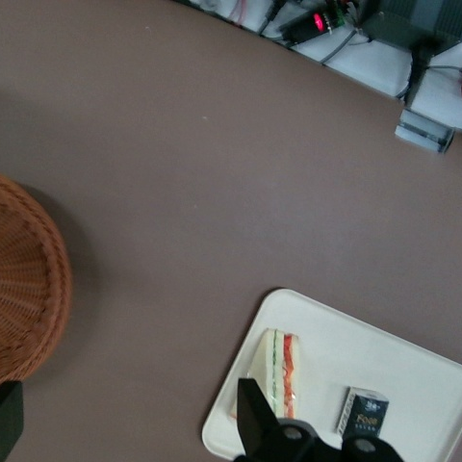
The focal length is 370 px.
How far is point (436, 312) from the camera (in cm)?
55.2
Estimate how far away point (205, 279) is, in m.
0.53
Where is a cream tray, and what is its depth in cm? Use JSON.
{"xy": [372, 352], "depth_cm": 54.7}
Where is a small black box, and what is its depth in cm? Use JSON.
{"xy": [364, 412], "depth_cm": 53.5}
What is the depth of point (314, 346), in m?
0.54
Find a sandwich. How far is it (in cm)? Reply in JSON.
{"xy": [280, 373], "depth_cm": 49.3}
